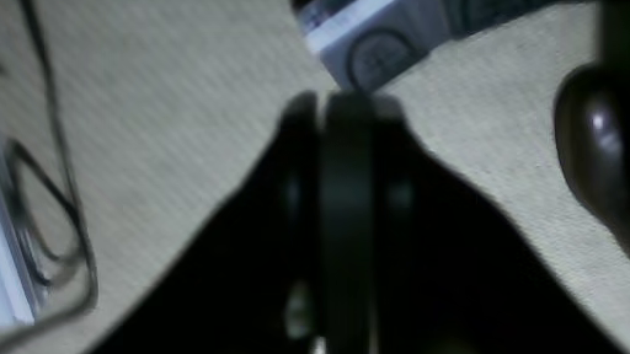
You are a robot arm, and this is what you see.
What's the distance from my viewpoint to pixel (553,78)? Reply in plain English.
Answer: Pixel (553,78) sits 71.3cm from the camera.
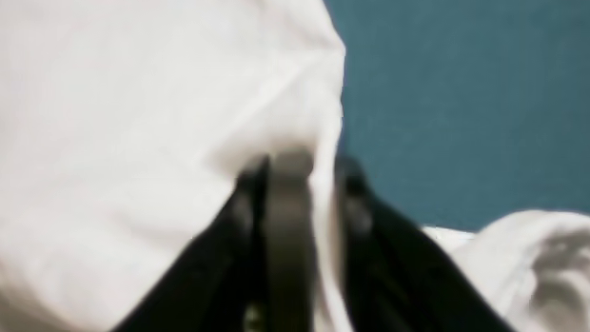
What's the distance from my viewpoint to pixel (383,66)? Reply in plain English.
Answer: Pixel (383,66) sits 17.9cm from the camera.
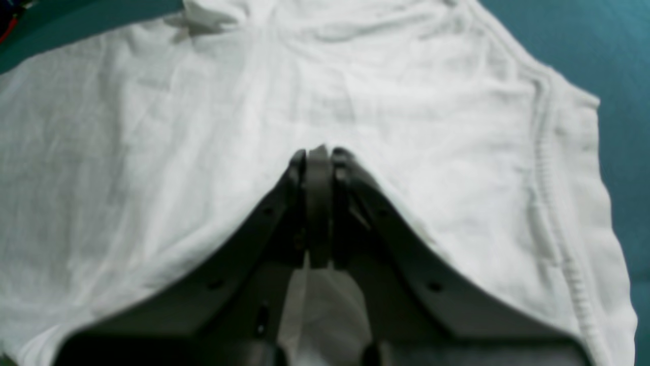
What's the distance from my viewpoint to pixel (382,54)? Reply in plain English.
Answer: Pixel (382,54) sits 22.1cm from the camera.
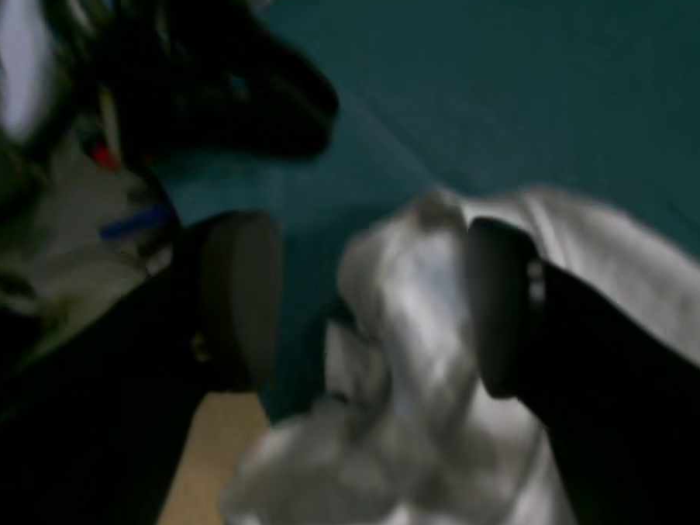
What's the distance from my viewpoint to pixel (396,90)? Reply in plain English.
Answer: Pixel (396,90) sits 28.7cm from the camera.
